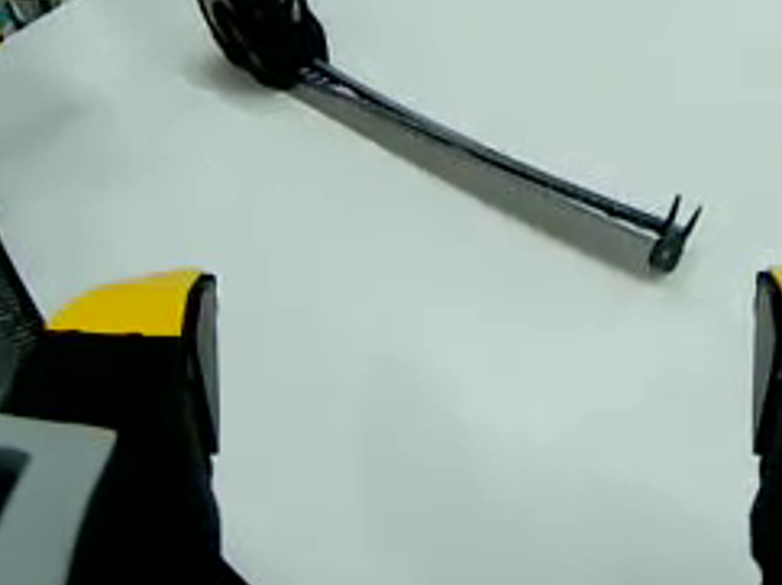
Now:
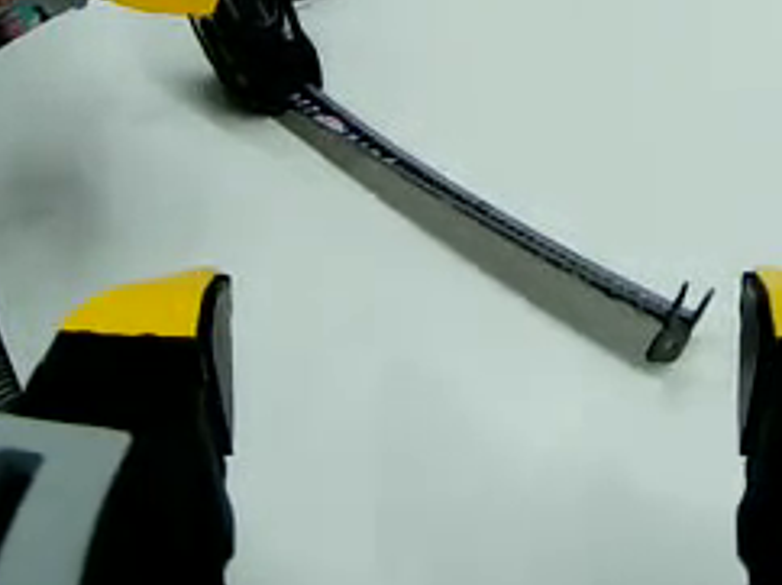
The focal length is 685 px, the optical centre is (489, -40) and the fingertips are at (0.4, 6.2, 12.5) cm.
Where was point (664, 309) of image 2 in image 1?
[660, 223]
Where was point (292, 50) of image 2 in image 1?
[299, 29]
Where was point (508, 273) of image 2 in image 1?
[516, 211]
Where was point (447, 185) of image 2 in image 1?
[456, 141]
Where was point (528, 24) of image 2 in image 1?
[516, 2]
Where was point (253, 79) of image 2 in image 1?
[264, 56]
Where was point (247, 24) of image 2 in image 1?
[259, 4]
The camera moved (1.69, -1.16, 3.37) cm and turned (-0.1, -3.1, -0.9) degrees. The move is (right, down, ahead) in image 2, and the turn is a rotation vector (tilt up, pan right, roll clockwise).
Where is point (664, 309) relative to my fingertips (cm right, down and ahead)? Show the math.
Same point in image 1: (660, 223)
Lens distortion: too large to triangulate
Depth by eye ≈ 17.4 cm
Right of the camera ≈ 5.0 cm
Down from the camera ≈ 10.0 cm
Offset = (right, down, depth) - fingertips = (5.0, 10.0, 17.4) - (0.4, 6.2, 12.5) = (4.6, 3.8, 4.9) cm
Would the fingertips close on that exact spot? no
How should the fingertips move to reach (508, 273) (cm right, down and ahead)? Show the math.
Same point in image 1: (516, 211)
Lens distortion: too large to triangulate
Depth by eye ≈ 22.2 cm
Right of the camera ≈ 0.7 cm
Down from the camera ≈ 10.9 cm
Offset = (right, down, depth) - fingertips = (0.7, 10.9, 22.2) - (0.4, 6.2, 12.5) = (0.3, 4.7, 9.7) cm
Would the fingertips close on that exact spot? no
